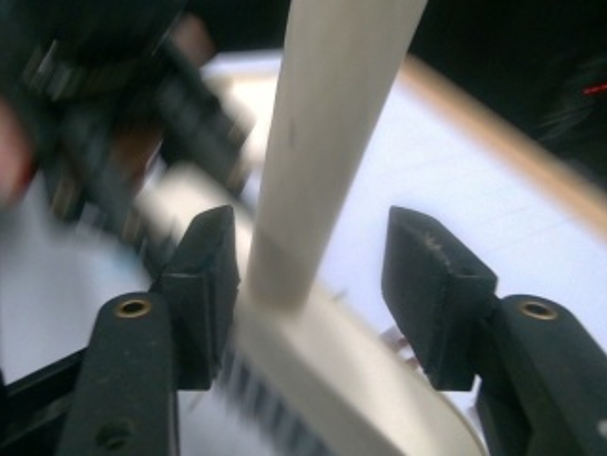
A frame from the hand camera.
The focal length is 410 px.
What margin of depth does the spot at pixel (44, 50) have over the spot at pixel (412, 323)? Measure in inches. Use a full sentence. How much farther the spot at pixel (44, 50) is than the spot at pixel (412, 323) from the camera: 2.3 inches.
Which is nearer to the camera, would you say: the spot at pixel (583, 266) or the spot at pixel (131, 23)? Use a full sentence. In the depth comparison of the spot at pixel (583, 266) and the spot at pixel (131, 23), the closer one is the spot at pixel (131, 23).
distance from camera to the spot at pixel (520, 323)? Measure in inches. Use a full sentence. The range from the camera to the spot at pixel (520, 323) is 2.6 inches.
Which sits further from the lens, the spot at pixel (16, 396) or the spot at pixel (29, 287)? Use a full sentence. Between the spot at pixel (29, 287) and the spot at pixel (16, 396), the greater distance from the camera belongs to the spot at pixel (29, 287).
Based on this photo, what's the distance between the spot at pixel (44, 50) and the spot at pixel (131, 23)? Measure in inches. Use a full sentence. The direct distance between the spot at pixel (44, 50) and the spot at pixel (131, 23) works out to 1.3 inches.
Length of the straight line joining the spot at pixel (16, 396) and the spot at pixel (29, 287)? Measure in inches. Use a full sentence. The spot at pixel (16, 396) and the spot at pixel (29, 287) sit about 9.3 inches from each other.
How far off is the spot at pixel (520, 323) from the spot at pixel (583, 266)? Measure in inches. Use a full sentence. The estimated distance from the spot at pixel (520, 323) to the spot at pixel (583, 266) is 13.8 inches.
